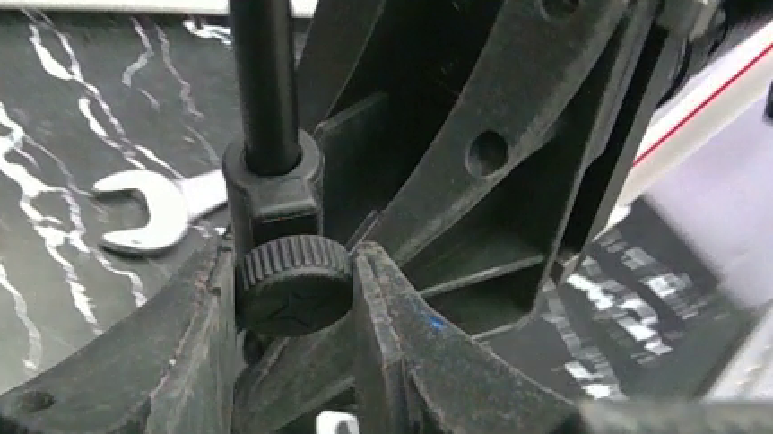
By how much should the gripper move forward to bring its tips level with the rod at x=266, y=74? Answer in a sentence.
In the pointing direction, the distance still to close between the jaws and the rod at x=266, y=74 is 11 mm.
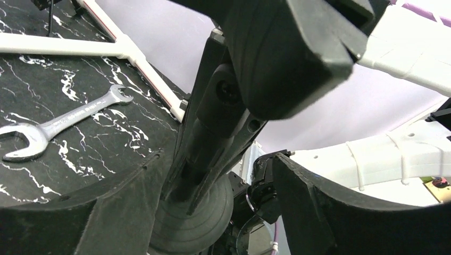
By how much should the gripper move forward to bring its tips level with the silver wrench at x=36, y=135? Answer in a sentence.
In the pointing direction, the distance still to close between the jaws and the silver wrench at x=36, y=135 is 85 mm.
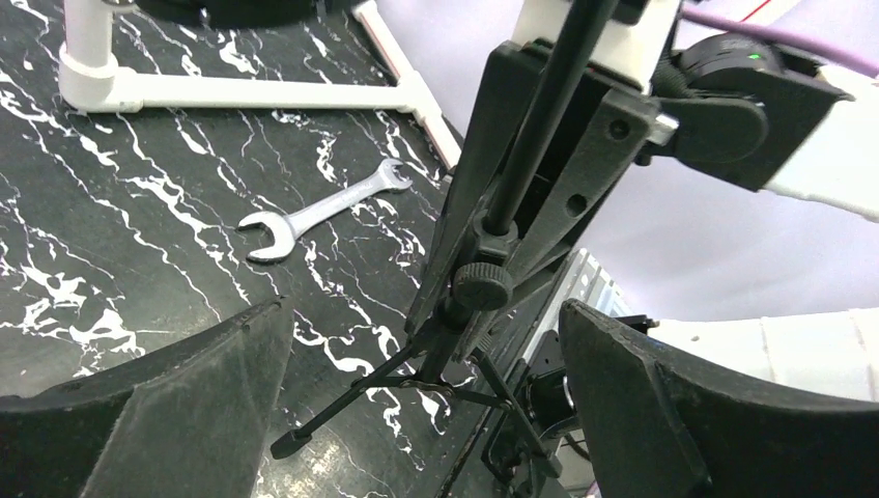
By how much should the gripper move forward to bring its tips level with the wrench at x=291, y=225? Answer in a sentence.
In the pointing direction, the distance still to close between the jaws and the wrench at x=291, y=225 is 196 mm.
